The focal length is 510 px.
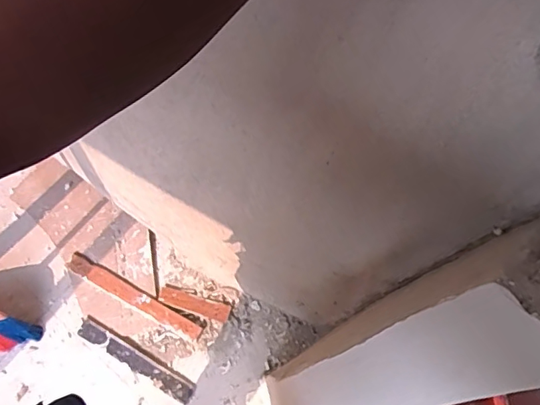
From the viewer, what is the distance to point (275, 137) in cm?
57.3

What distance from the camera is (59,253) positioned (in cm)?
140.2

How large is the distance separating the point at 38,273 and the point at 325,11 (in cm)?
128.5

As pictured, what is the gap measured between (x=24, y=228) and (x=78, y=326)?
33.8cm

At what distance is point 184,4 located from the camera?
20.8cm

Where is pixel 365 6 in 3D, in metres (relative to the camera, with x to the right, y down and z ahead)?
(0.065, -0.135, 0.348)

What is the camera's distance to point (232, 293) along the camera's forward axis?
1.39m

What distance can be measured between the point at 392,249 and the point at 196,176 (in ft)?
1.03

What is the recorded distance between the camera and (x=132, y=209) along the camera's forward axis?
3.964ft

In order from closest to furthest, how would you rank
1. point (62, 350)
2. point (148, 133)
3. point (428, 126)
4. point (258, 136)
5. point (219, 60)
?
point (428, 126)
point (219, 60)
point (258, 136)
point (148, 133)
point (62, 350)

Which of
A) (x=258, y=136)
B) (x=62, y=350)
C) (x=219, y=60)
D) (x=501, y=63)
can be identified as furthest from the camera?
(x=62, y=350)

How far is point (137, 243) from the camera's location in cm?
141.4

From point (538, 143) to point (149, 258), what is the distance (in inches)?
45.99

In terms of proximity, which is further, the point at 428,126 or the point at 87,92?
the point at 428,126

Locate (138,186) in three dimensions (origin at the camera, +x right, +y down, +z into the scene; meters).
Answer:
(-0.266, -0.033, 1.006)

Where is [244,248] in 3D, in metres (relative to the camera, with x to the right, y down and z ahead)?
(-0.054, 0.093, 1.026)

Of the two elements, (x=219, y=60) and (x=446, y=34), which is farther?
(x=219, y=60)

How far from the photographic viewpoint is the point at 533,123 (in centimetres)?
37.3

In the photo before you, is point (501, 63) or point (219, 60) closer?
point (501, 63)

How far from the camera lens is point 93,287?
4.476ft

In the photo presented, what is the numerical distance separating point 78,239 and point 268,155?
970 millimetres

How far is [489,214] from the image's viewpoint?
1.661 feet

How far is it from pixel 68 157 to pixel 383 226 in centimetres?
75.5
